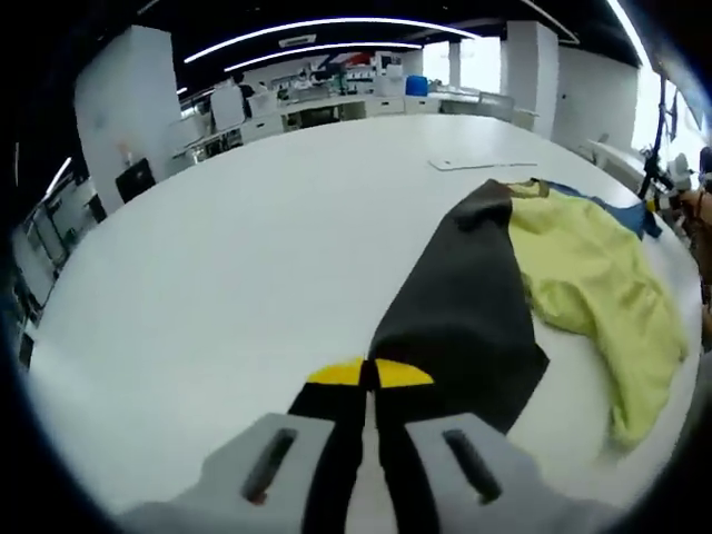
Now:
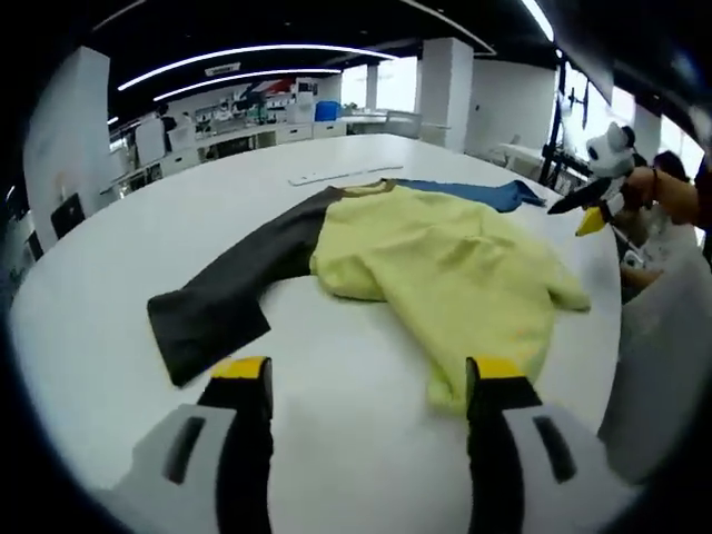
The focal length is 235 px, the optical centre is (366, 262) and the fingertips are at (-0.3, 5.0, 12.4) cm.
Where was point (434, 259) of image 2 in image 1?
[614, 295]
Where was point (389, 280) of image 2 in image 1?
[603, 319]
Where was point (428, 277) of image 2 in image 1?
[615, 316]
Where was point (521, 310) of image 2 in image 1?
[658, 358]
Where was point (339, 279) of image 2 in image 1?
[553, 305]
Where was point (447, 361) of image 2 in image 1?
[633, 404]
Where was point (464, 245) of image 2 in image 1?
[636, 286]
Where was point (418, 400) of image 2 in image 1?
[606, 436]
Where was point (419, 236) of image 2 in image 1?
[608, 267]
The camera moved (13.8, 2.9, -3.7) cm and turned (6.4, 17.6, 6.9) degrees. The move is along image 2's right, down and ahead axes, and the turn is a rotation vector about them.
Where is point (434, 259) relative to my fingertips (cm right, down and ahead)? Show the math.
Match in image 1: (614, 295)
Lens distortion: too large to triangulate
Depth: about 23.2 cm
Right of the camera: about 6.9 cm
Down from the camera: about -0.3 cm
From the fingertips = (right, down, depth) - fingertips = (6.9, -0.3, 23.2) - (-0.3, 5.0, 12.4) = (7.2, -5.3, 10.8) cm
Between the fingers? no
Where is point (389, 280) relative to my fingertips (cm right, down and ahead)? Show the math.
Match in image 1: (603, 319)
Lens distortion: too large to triangulate
Depth: about 19.7 cm
Right of the camera = (x - centre x) * depth / focal length = (389 - 366) * 19.7 / 235 = 1.9 cm
Down from the camera = (y - centre y) * depth / focal length = (280 - 262) * 19.7 / 235 = 1.5 cm
From the fingertips = (right, down, depth) - fingertips = (1.9, 1.5, 19.7) - (-0.3, 5.0, 12.4) = (2.2, -3.5, 7.3) cm
Between the fingers? no
